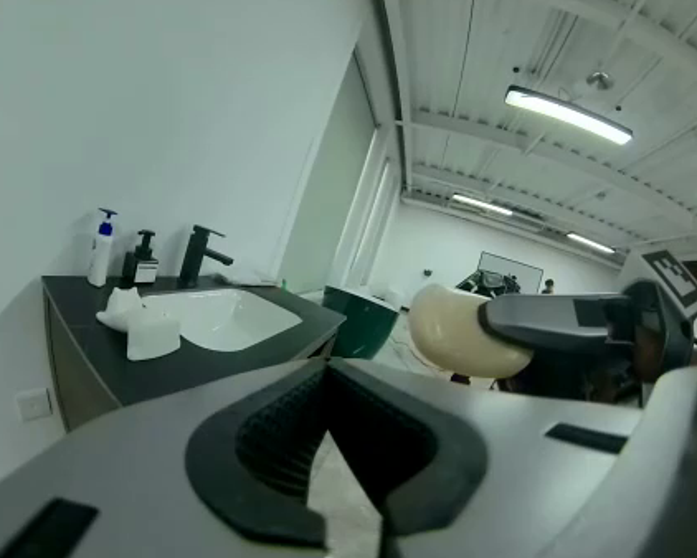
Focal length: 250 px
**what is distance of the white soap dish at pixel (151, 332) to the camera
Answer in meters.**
about 0.302 m

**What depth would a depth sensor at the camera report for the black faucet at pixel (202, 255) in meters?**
about 0.663 m

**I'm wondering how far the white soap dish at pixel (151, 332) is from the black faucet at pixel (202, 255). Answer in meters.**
about 0.418 m

